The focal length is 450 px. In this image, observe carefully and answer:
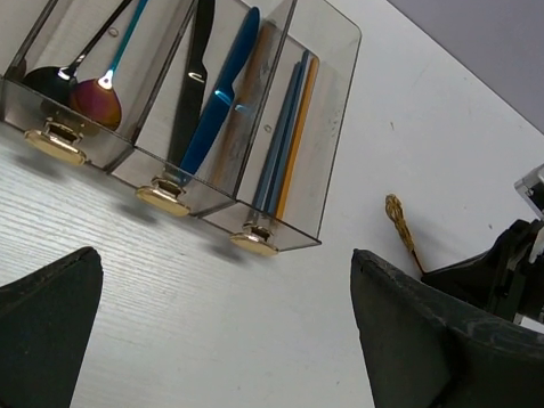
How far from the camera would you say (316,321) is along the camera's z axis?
411 millimetres

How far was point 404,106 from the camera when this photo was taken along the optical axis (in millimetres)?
553

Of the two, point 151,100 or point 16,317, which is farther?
point 151,100

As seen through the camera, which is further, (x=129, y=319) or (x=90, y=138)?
(x=129, y=319)

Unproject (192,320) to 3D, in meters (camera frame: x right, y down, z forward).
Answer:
(-0.062, 0.090, 0.342)

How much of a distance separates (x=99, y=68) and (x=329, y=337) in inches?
11.97

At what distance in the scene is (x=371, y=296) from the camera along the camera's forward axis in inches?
4.98

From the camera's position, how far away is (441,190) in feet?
1.843

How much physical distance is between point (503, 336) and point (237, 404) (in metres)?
0.311

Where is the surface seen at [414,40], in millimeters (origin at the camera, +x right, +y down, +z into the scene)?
(184, -212, 594)

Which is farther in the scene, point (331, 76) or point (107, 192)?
point (331, 76)

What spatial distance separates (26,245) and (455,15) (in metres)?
0.562

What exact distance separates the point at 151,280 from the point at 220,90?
175 mm

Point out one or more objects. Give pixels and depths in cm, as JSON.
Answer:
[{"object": "blue knife", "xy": [229, 79], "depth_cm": 40.1}, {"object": "black knife", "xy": [199, 56], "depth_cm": 38.8}]

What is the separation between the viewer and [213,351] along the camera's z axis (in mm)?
347

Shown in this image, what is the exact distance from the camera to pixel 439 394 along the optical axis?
8.3 centimetres

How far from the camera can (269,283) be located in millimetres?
390

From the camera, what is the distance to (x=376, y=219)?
0.485m
